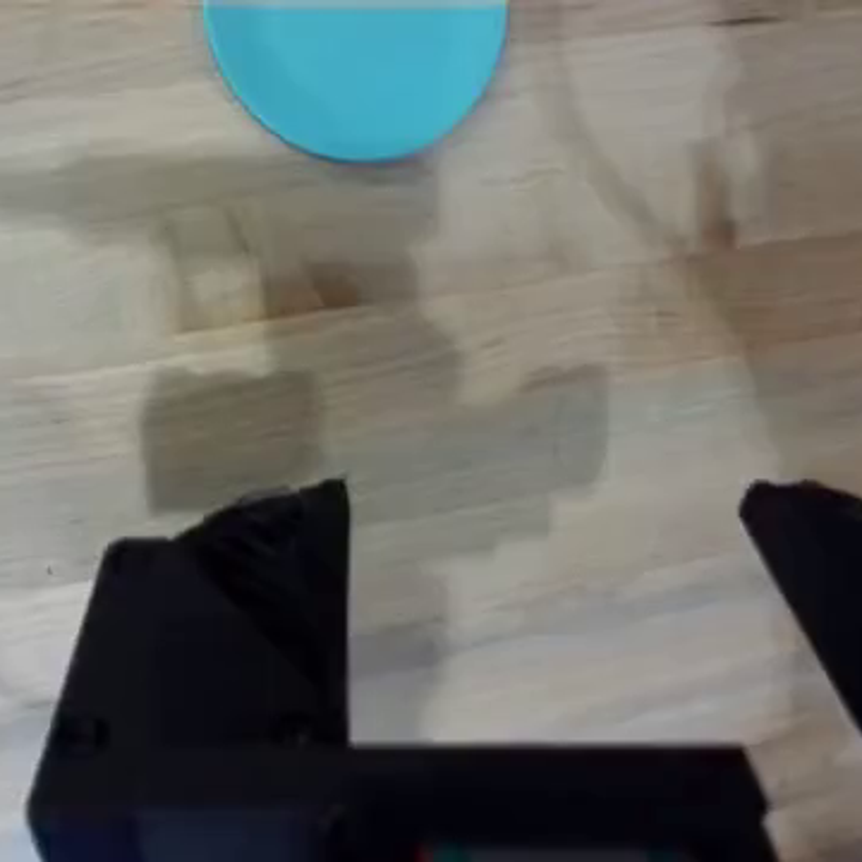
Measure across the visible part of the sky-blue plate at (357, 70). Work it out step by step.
True span ≈ 10.1 cm
Opposite edges: (223, 81), (489, 81)
Span in pixels = 489 - 223 = 266 px
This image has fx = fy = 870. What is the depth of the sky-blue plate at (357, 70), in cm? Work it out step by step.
Depth = focal length × true span / span in pixels = 870 × 10.1 / 266 = 33.0 cm
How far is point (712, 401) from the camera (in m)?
0.38
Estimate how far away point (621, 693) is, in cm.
40.2
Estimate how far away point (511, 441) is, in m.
0.37
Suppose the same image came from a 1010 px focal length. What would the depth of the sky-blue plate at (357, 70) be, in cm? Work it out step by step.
Depth = focal length × true span / span in pixels = 1010 × 10.1 / 266 = 38.3 cm
